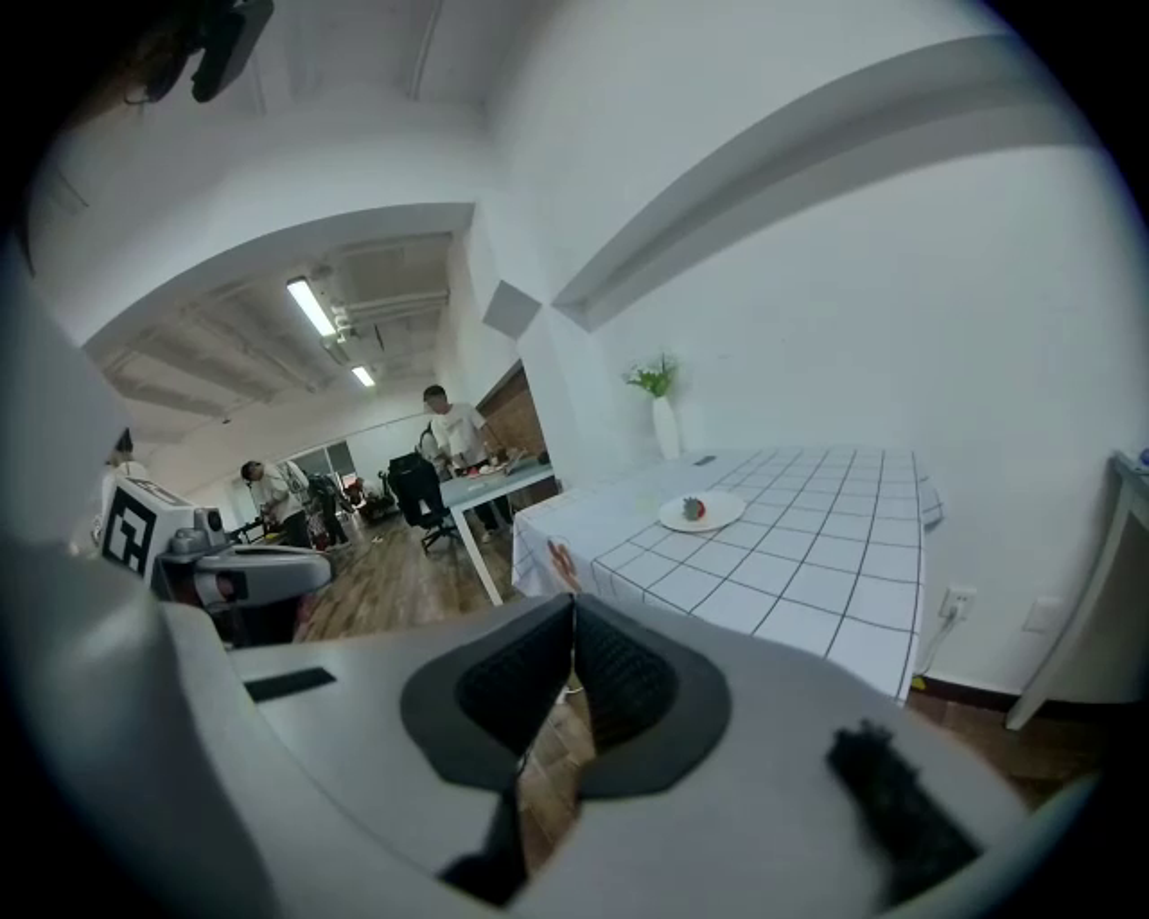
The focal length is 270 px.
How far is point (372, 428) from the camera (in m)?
4.652
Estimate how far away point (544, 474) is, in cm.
154.2
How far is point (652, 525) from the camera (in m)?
0.471
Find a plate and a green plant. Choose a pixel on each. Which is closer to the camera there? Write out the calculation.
Plate: pixel (724, 508), depth ~ 43.3 cm
Green plant: pixel (652, 377), depth ~ 79.9 cm
Compare the depths: 43.3 < 79.9
Answer: plate
